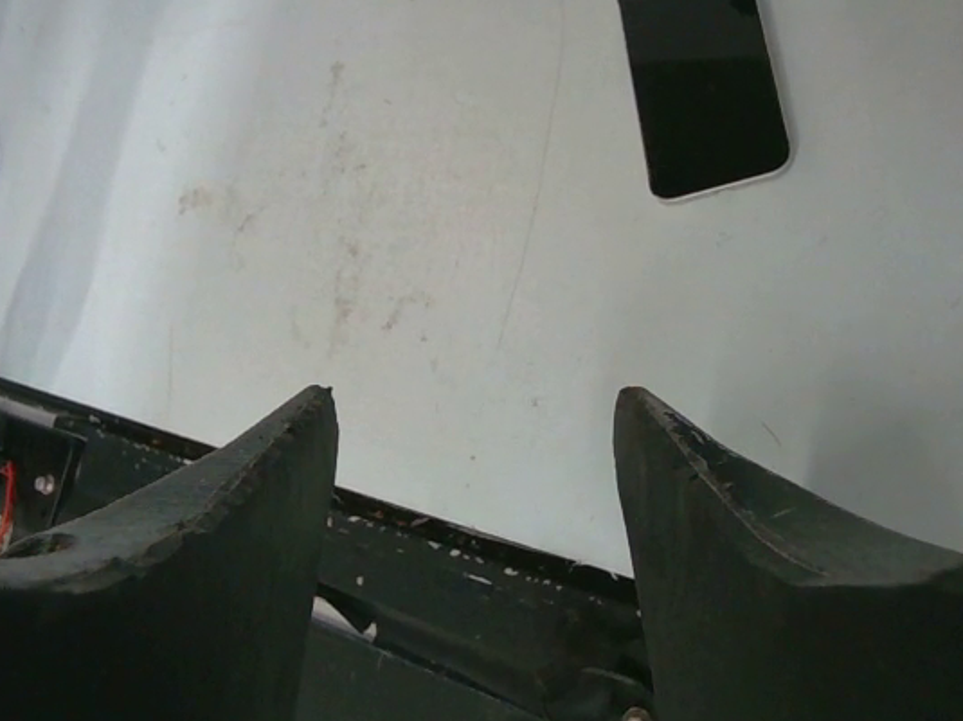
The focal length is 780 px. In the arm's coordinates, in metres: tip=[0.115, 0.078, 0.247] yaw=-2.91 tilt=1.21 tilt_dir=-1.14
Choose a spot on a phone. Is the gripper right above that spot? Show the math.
Phone: at (695, 38)
Where the gripper would land: (724, 476)
Error right in the image ≈ 0.008 m (measured parallel to the ground, though from here the point appears left of the landing spot)
Error up in the image ≈ 0.226 m
Image right, in the arm's axes = (cos(yaw), sin(yaw)) = (cos(-2.91), sin(-2.91)) = (-0.973, -0.230)
Image up, in the arm's axes = (-sin(yaw), cos(yaw)) = (0.230, -0.973)
Move = error right * image right + error up * image up = 0.008 * (-0.973, -0.230) + 0.226 * (0.230, -0.973) = (0.044, -0.222) m
New position = tip + move = (0.115, 0.078) + (0.044, -0.222) = (0.159, -0.144) m
Distance to move = sqrt(0.044^2 + (-0.222)^2) = 0.226 m
Lined up (within 0.02 m)? 0.226 >= 0.02, so no
